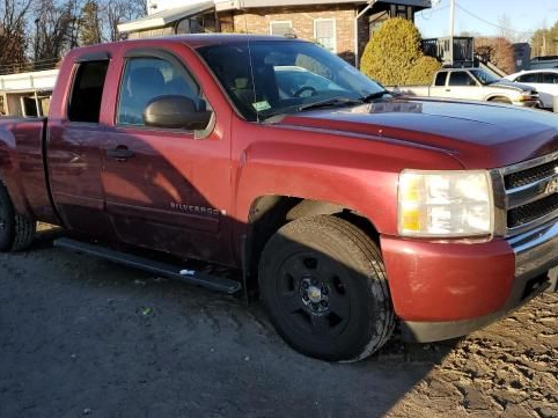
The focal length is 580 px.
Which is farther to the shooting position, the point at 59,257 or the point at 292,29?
the point at 292,29

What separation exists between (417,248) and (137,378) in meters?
1.71

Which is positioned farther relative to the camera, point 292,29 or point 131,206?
point 292,29

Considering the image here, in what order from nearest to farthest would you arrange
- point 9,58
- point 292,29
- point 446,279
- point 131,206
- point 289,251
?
point 446,279 → point 289,251 → point 131,206 → point 292,29 → point 9,58

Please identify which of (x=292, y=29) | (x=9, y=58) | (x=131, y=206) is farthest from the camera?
(x=9, y=58)

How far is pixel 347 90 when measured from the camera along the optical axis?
4.15 m

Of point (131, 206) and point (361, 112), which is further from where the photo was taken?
point (131, 206)

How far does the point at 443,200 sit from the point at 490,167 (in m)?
0.27

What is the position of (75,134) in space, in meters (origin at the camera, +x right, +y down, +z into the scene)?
(-1.56, -0.57, 4.40)

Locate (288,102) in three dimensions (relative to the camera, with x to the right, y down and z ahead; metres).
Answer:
(0.06, -0.69, 3.76)

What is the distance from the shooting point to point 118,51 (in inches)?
167

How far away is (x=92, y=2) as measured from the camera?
191ft

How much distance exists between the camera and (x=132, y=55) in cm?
413

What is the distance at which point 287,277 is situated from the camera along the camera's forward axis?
133 inches

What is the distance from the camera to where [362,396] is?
3.00 meters

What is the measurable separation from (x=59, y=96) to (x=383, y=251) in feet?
10.1

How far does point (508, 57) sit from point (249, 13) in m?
21.6

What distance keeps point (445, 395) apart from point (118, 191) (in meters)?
2.56

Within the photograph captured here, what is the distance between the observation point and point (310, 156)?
10.1 feet

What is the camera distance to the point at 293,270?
131 inches

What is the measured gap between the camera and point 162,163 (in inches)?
150

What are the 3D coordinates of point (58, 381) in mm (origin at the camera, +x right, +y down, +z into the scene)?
(-1250, 978, 3248)

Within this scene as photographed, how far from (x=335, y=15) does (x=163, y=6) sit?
8958 mm
